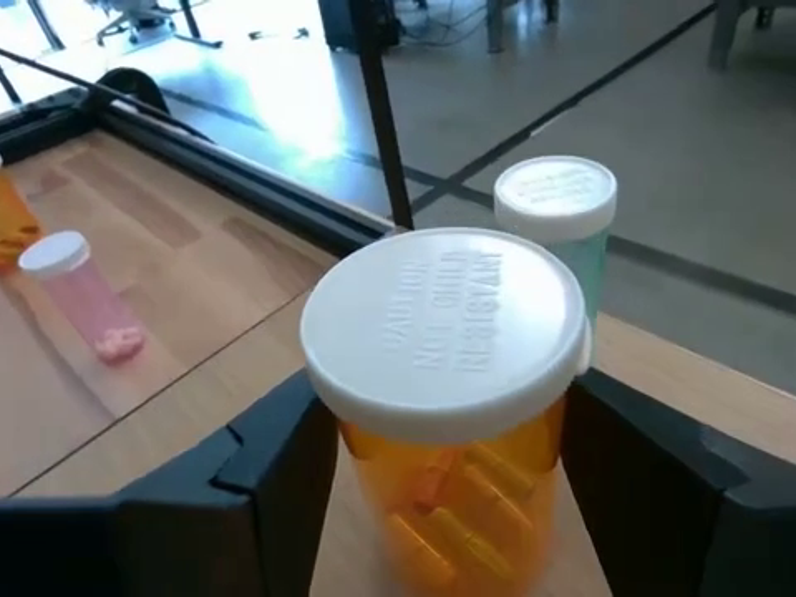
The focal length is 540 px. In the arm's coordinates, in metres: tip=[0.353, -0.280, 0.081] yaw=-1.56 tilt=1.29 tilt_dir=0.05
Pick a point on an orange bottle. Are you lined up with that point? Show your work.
Orange bottle: pixel (445, 398)
Spot straight below the gripper: (461, 390)
Gap right in the image ≈ -0.002 m
Gap up in the image ≈ -0.027 m
Image right, in the arm's axes = (cos(yaw), sin(yaw)) = (cos(-1.56), sin(-1.56)) = (0.011, -1.000)
Image up, in the arm's axes = (-sin(yaw), cos(yaw)) = (1.000, 0.011)
Move = gap right × image right + gap up × image up = -0.002 × (0.011, -1.000) + (-0.027) × (1.000, 0.011) = (-0.027, 0.002) m
New position = tip + move = (0.353, -0.280) + (-0.027, 0.002) = (0.326, -0.278) m
Distance to move = √((-0.027)² + 0.002²) = 0.027 m
Lined up (within 0.02 m)? 0.027 ≥ 0.02, so no
